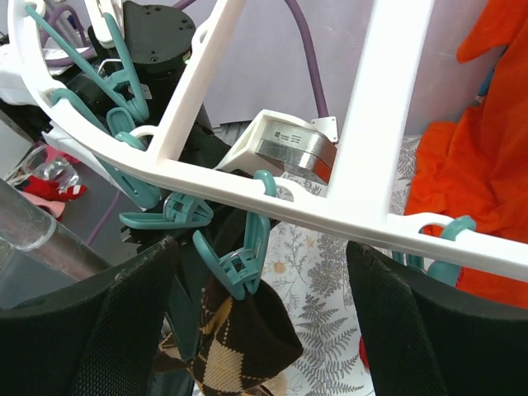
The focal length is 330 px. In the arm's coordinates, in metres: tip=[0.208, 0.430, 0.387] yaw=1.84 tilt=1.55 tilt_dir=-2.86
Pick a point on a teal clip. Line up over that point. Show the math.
Teal clip: pixel (186, 210)
Where the gripper would land: (320, 385)
Offset right in the picture ≈ -0.056 m
Offset up in the picture ≈ 0.048 m
Picture right, in the arm's axes = (cos(yaw), sin(yaw)) = (cos(1.84), sin(1.84)) = (-0.266, 0.964)
Picture up, in the arm's axes = (-sin(yaw), cos(yaw)) = (-0.964, -0.266)
Move = offset right × picture right + offset up × picture up = -0.056 × (-0.266, 0.964) + 0.048 × (-0.964, -0.266) = (-0.031, -0.067) m
Goal = tip + move = (0.208, 0.430) + (-0.031, -0.067) = (0.177, 0.363) m
Length of the move = √((-0.031)² + (-0.067)²) = 0.074 m
Lined up to begin with (within 0.02 m)? 0.074 ≥ 0.02, so no
